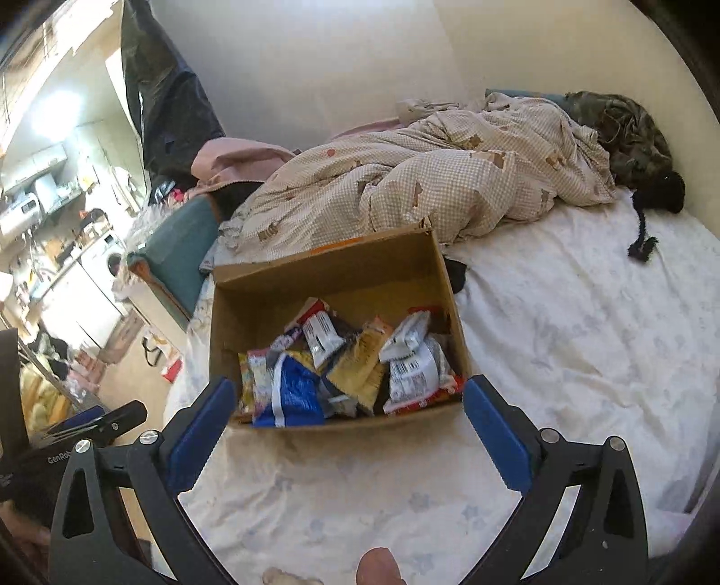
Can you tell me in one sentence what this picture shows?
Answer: A gripper with two blue-padded jaws is facing an open cardboard box of assorted packets on a bed, with rumpled bedding behind it and a cluttered room to the left.
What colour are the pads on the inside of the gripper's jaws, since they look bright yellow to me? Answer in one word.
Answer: Blue
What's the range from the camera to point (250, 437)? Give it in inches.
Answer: 13.1 inches.
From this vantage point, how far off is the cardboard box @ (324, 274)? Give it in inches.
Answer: 13.8 inches.
